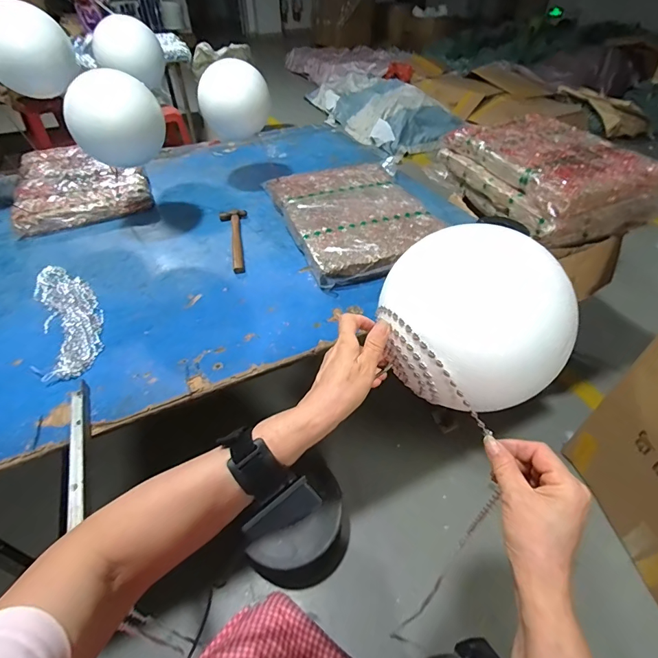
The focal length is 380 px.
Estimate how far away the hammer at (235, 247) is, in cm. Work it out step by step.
Edge pixels: (229, 210), (244, 272)
Actual span parallel to the image plane ≈ 16.5 cm
Span in the image = sqrt((244 - 229)^2 + (272 - 210)^2) = 64 px
Distance from the camera = focal length * actual span / span in the image = 380 * 16.5 / 64 = 98.0 cm
